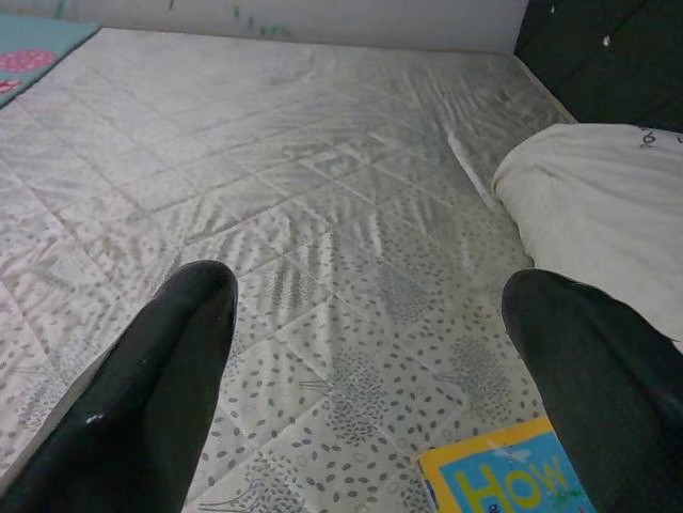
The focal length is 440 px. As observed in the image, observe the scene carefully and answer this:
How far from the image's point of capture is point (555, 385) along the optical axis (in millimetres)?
83

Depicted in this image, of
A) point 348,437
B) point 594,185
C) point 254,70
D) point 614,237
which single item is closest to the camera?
point 348,437

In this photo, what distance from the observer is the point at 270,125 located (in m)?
0.911

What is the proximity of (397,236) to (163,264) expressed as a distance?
0.345 m

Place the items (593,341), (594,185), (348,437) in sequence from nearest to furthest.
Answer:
(593,341) < (348,437) < (594,185)

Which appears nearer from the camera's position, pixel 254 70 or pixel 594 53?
pixel 594 53

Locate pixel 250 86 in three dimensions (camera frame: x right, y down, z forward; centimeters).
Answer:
(-23.4, -41.5, 105.0)

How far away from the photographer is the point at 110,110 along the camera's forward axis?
914 mm

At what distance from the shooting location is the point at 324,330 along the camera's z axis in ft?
1.746

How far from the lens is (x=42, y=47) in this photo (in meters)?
1.122

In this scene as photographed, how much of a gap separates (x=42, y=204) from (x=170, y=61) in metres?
0.629

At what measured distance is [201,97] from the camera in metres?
0.986

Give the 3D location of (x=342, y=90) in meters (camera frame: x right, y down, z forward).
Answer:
(-0.010, -0.413, 1.072)

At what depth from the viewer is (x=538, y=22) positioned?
3.963 feet

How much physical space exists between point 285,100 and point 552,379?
3.325 ft

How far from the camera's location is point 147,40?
1.229 metres

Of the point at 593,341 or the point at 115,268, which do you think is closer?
the point at 593,341

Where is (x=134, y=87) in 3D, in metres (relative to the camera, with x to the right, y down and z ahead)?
(-0.493, -0.395, 1.004)

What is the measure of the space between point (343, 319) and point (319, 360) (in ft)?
0.226

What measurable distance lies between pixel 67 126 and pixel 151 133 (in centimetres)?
16.7

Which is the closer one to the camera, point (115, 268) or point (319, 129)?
point (115, 268)

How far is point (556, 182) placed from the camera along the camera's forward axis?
0.609m

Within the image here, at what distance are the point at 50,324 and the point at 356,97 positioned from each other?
2.635 feet
